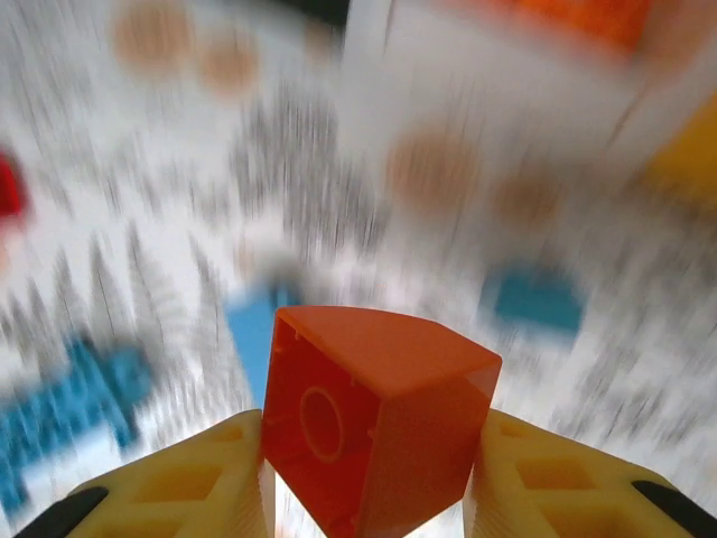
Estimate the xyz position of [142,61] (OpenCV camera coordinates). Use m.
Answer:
(-0.103, -0.098, 0.204)

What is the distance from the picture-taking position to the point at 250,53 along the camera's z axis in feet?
0.655

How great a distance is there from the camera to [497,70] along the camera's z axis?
155 millimetres

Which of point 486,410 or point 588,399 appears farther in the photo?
point 588,399

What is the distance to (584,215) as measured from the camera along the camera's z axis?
0.188 metres

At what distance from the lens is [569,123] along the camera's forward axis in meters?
0.157

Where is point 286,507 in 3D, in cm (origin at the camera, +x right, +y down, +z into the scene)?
(-3.4, 10.8, 19.7)

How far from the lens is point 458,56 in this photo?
156mm

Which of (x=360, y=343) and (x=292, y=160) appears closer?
(x=360, y=343)

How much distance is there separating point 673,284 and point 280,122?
0.185m

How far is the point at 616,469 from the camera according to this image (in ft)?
0.216

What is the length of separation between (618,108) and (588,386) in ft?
0.370

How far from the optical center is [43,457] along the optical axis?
0.202 meters

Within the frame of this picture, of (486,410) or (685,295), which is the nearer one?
(486,410)

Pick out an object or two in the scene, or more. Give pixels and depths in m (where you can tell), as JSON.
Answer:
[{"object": "desk", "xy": [280, 168], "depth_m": 0.198}, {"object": "small blue brick", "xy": [538, 300], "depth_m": 0.189}, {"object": "white bin", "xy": [448, 79]}, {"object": "orange-red brick", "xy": [381, 404], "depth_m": 0.064}]

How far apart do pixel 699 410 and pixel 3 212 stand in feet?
1.047

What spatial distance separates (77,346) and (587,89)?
239 mm

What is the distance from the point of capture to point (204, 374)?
0.658ft
